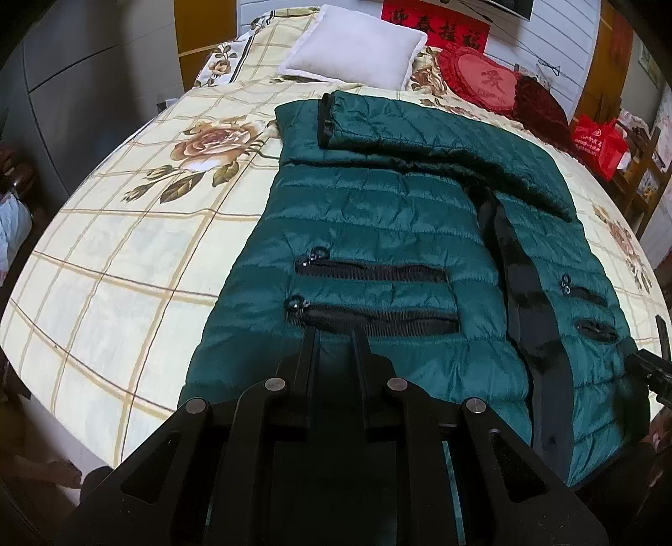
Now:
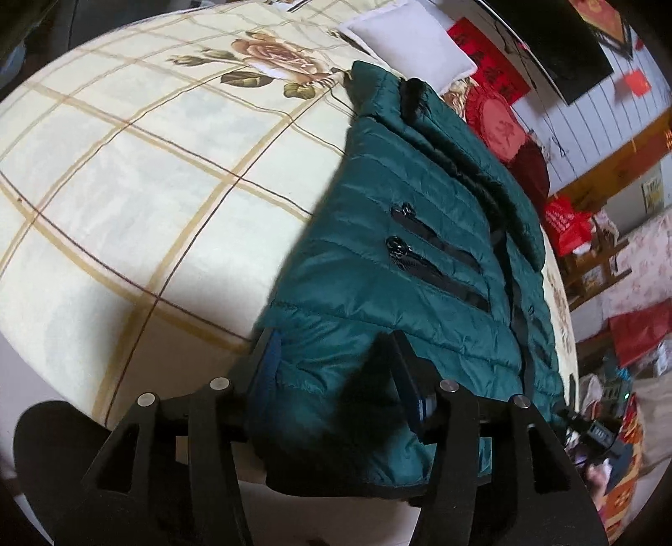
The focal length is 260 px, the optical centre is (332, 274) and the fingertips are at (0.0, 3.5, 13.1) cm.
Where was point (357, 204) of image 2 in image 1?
[252, 278]
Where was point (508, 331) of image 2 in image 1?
[497, 345]
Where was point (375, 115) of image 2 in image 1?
[290, 160]
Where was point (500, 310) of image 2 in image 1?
[477, 321]
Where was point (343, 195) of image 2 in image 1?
[237, 275]
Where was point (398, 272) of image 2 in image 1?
[294, 333]
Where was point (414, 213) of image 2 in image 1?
[327, 255]
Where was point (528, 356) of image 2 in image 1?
[552, 359]
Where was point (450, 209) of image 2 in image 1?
[393, 218]
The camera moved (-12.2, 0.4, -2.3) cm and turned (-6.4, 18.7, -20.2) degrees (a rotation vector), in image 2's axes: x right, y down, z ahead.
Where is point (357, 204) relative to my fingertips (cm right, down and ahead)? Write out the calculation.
Match in image 1: (252, 278)
Lens distortion: small
Corrected for the turn = (252, 278) rotated by (6.4, -18.7, 20.2) degrees = (155, 197)
Disparity in x = 155 − 357 = -202 px
Pixels from centre = 155 − 332 = -177 px
Depth = (focal length × move right − pixels from centre × move ahead) ÷ disparity = (260 × (-12.2) − (-177) × (-2.3)) ÷ (-202) = (-3172 − 407.1) ÷ (-202) = -3579.1 ÷ (-202) = 17.7 cm
Right of the camera = (x − centre x) × depth ÷ focal length = (357 − 332) × 17.7 ÷ 260 = 1.7 cm
Down from the camera = (y − centre y) × depth ÷ focal length = (204 − 274) × 17.7 ÷ 260 = -4.8 cm
Offset = (right, down, depth) − fingertips = (1.7, -4.8, 17.7) − (0.0, 3.5, 13.1) = (1.7, -8.3, 4.6) cm
If I closed now, would that point be between the fingertips? no
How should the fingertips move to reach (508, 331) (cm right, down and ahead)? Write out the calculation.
Match in image 1: (497, 345)
Lens distortion: too large to triangulate
Estimated depth ≈ 18.9 cm
Right of the camera ≈ 15.8 cm
Down from the camera ≈ 5.1 cm
Offset = (right, down, depth) − fingertips = (15.8, 5.1, 18.9) − (0.0, 3.5, 13.1) = (15.8, 1.6, 5.8) cm
If I closed now, would that point be between the fingertips? no
